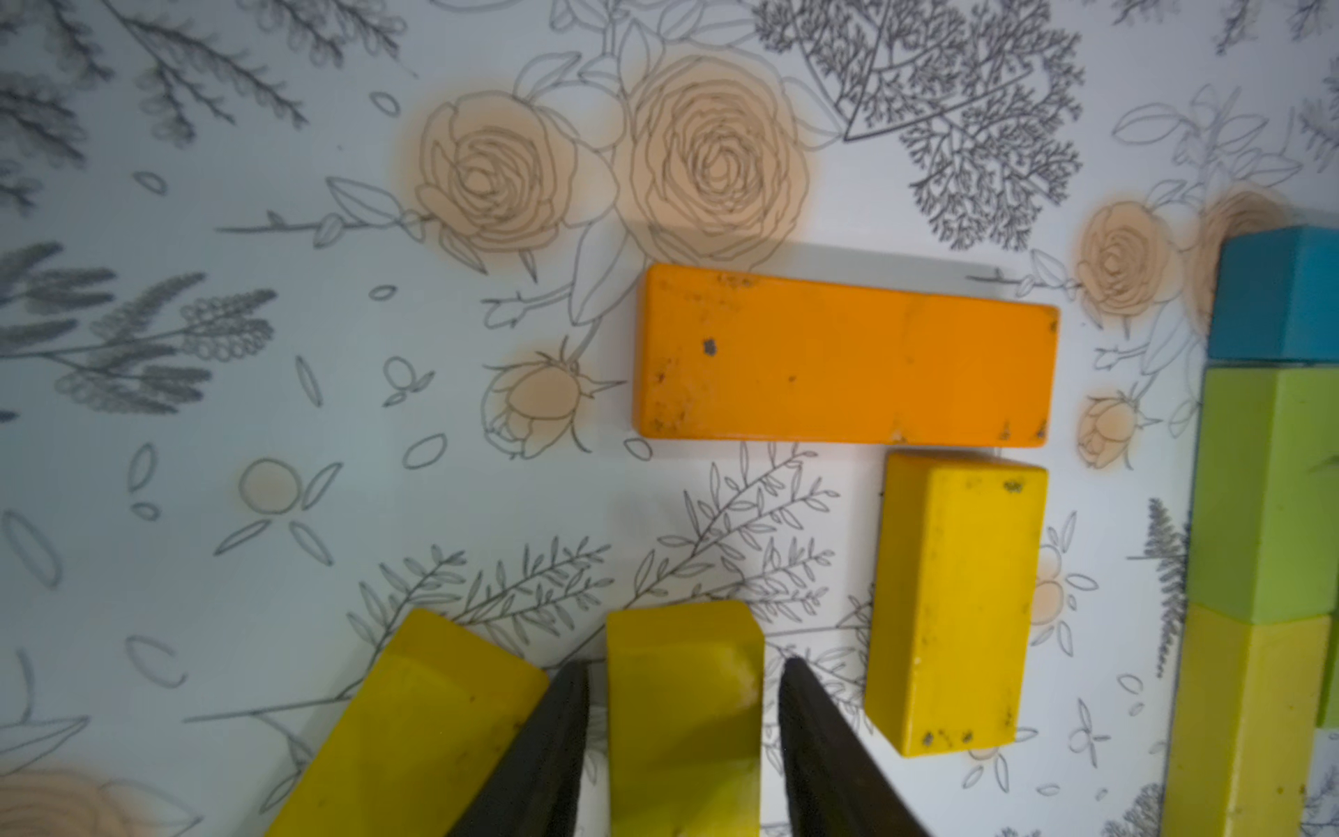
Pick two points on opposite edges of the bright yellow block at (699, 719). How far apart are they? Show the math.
Actual size ≈ 2.9 cm
Edge pixels: (609, 719), (761, 719)
Apparent size = 761 − 609 = 152 px
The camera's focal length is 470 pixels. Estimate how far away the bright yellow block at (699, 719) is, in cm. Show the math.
Distance = focal length × actual size ÷ apparent size = 470 × 2.9 ÷ 152 = 9.0 cm
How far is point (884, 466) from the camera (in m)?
0.108
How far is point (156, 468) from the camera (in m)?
0.078
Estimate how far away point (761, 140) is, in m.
0.095
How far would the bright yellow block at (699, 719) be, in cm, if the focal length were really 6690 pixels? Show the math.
Distance = focal length × actual size ÷ apparent size = 6690 × 2.9 ÷ 152 = 127.6 cm
